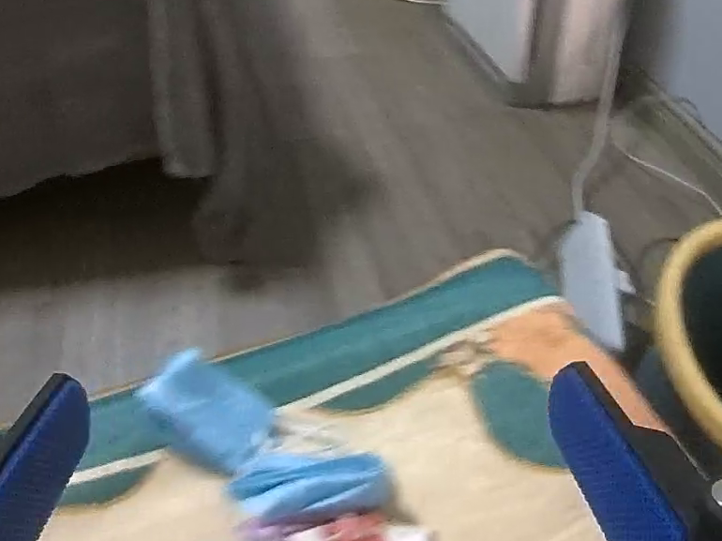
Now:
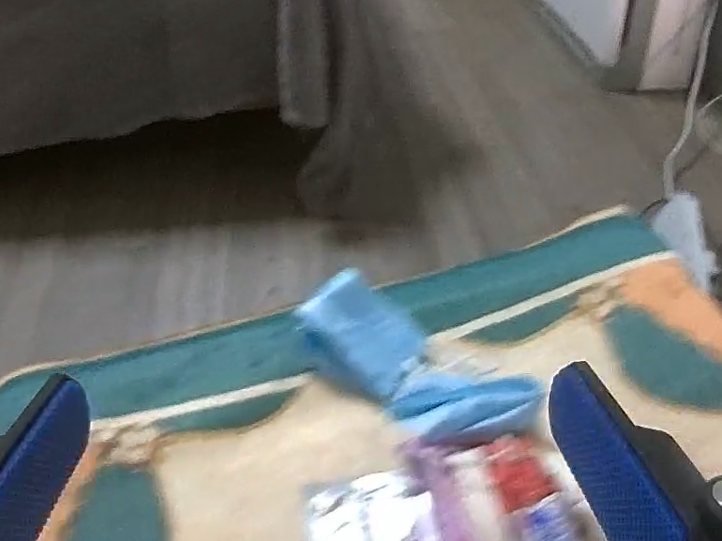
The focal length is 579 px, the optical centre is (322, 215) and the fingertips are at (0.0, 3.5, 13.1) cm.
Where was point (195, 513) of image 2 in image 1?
out of view
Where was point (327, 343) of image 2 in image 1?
[170, 424]
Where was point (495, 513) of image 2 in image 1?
out of view
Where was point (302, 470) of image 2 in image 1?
out of view
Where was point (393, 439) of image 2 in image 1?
[236, 518]
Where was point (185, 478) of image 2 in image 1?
out of view
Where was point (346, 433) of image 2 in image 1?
[198, 509]
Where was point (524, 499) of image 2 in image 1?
out of view
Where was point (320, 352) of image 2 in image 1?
[168, 431]
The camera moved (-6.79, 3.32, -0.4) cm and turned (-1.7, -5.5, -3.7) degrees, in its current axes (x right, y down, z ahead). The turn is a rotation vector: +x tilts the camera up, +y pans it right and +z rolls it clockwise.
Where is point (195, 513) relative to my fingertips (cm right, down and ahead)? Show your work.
In image 1: out of view, so can't triangulate
Depth by eye: about 29.2 cm
Right of the camera: about -7.2 cm
Down from the camera: about 17.0 cm
From the fingertips = (right, down, depth) - fingertips = (-7.2, 17.0, 29.2) - (0.0, 3.5, 13.1) = (-7.2, 13.5, 16.1) cm
Between the fingers? no
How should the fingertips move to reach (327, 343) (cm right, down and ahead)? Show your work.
In image 1: (170, 424)
Lens distortion: too large to triangulate
Depth by eye: about 33.1 cm
Right of the camera: about 0.3 cm
Down from the camera: about 7.5 cm
From the fingertips = (right, down, depth) - fingertips = (0.3, 7.5, 33.1) - (0.0, 3.5, 13.1) = (0.3, 4.0, 20.0) cm
Between the fingers? no
